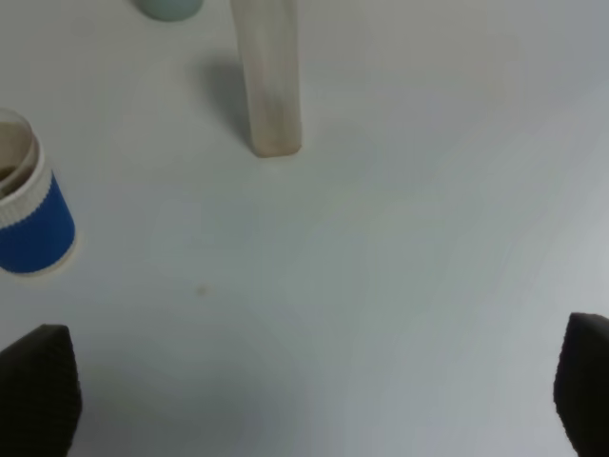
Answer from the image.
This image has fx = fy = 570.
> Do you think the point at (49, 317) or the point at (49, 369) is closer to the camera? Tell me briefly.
That's the point at (49, 369).
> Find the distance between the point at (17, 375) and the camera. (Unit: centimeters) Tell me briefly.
Roughly 9.5 centimeters.
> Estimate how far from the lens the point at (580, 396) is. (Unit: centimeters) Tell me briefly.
11.4 centimeters from the camera.
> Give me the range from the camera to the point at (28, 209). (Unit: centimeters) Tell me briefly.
Looks like 35.1 centimeters.
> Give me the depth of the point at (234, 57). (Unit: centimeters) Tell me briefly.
That's 54.6 centimeters.
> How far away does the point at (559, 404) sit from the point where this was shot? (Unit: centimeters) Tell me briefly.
It's about 12.3 centimeters away.
